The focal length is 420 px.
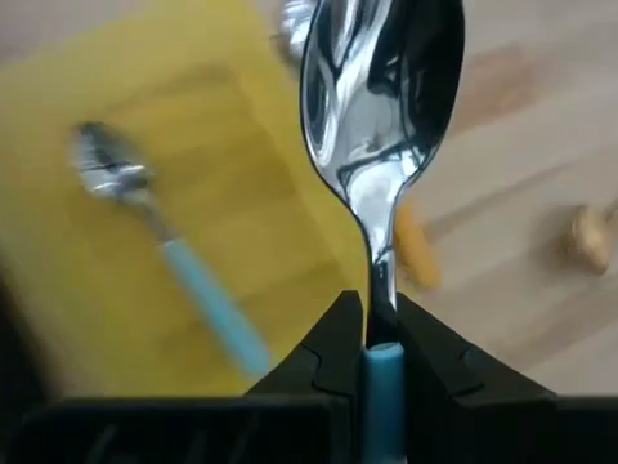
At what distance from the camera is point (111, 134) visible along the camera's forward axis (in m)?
0.207

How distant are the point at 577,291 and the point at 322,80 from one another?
277mm

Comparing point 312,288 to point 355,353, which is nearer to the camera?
point 355,353

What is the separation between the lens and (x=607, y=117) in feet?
0.917

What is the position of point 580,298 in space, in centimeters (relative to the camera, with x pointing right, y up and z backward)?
(19.4, -4.7, -28.4)

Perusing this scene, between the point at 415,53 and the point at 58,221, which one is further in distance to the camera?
the point at 58,221

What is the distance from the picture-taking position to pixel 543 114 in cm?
27.0

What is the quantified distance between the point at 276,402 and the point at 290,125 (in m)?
0.216

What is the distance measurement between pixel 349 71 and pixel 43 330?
0.657 feet

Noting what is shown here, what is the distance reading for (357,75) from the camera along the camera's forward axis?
94 mm

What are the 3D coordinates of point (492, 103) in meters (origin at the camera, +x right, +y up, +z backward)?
(0.119, 0.083, -0.262)

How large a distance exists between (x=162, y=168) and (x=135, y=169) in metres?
0.017

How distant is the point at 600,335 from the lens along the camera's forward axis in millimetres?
289

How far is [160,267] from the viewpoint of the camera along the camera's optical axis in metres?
0.229

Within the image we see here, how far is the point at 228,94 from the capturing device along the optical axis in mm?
230

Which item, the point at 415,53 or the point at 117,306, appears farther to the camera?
the point at 117,306

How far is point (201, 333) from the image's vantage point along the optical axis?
0.233 meters

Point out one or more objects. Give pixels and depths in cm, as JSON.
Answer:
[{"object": "blue-handled spoon", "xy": [379, 89], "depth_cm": 9.5}, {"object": "light-blue handle", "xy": [384, 361], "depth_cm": 7.5}]
